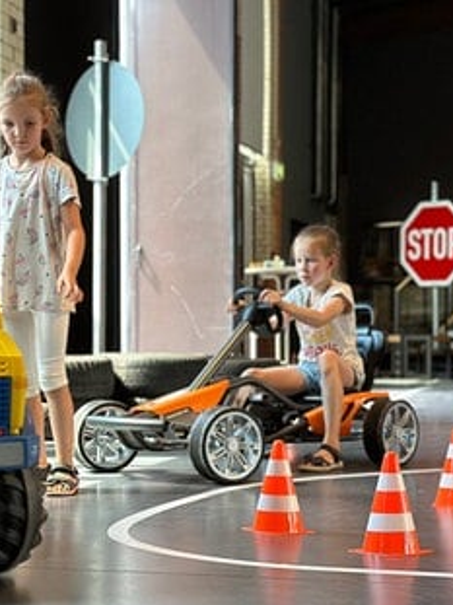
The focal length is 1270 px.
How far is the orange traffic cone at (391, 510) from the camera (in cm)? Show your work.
Edge pixels: (396, 452), (367, 555)
Real size ≈ 31.6 cm
Size in pixels = sqrt((396 - 367)^2 + (555 - 452)^2) = 107 px
Depth = focal length * real size / size in pixels = 1270 * 31.6 / 107 = 375.1 cm
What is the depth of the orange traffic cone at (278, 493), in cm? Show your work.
Edge pixels: (275, 440), (295, 534)
Real size ≈ 31.6 cm
Size in pixels = sqrt((295 - 275)^2 + (534 - 440)^2) = 96 px
Depth = focal length * real size / size in pixels = 1270 * 31.6 / 96 = 418.0 cm
